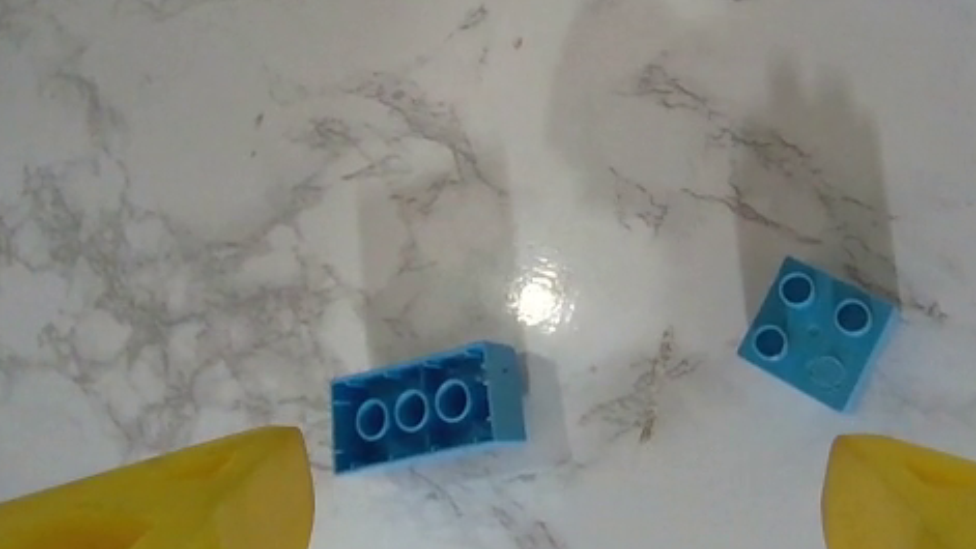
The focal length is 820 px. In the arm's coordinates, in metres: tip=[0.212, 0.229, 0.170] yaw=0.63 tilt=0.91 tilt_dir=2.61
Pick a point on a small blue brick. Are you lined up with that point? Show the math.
Small blue brick: at (454, 400)
Where the gripper would land if it went straight down: (825, 482)
Offset right in the picture ≈ -0.111 m
Offset up in the picture ≈ 0.024 m
Picture right, in the arm's axes = (cos(yaw), sin(yaw)) = (cos(0.63), sin(0.63)) = (0.808, 0.589)
Picture up, in the arm's axes = (-sin(yaw), cos(yaw)) = (-0.589, 0.808)
Move = offset right × picture right + offset up × picture up = -0.111 × (0.808, 0.589) + 0.024 × (-0.589, 0.808) = (-0.104, -0.046) m
Target = tip + move = (0.212, 0.229) + (-0.104, -0.046) = (0.108, 0.183) m
Distance to move = √((-0.104)² + (-0.046)²) = 0.114 m
Lined up (within 0.02 m)? 0.114 ≥ 0.02, so no
